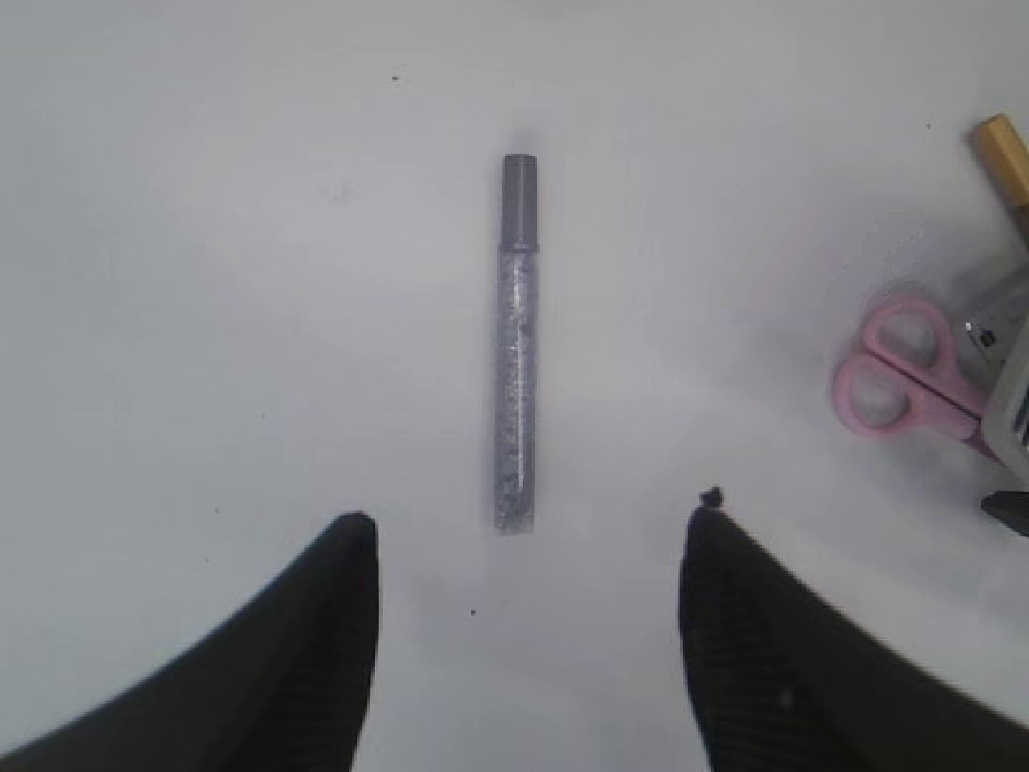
* **the silver glue pen at (515, 344) width:** 14 millimetres.
* **the silver glue pen at (515, 344) measured length:** 127 millimetres.
